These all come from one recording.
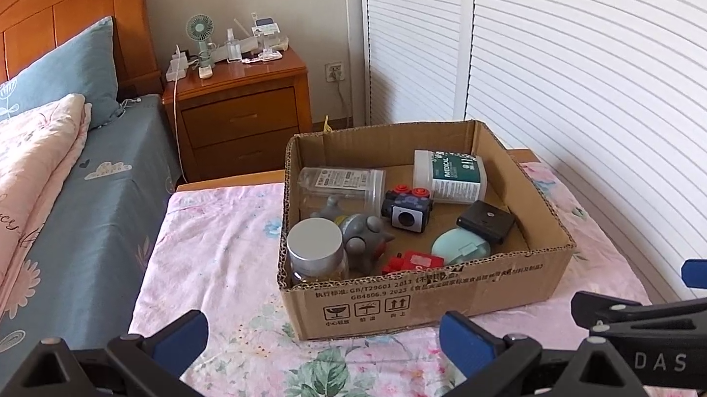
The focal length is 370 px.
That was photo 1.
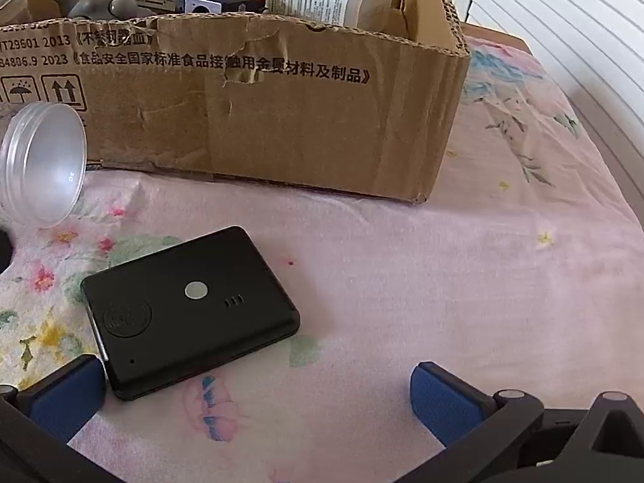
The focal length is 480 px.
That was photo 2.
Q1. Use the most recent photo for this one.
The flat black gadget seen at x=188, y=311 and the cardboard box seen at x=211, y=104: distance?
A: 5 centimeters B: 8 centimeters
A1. B: 8 centimeters

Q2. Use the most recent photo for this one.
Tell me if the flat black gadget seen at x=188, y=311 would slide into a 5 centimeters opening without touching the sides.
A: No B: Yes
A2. A: No

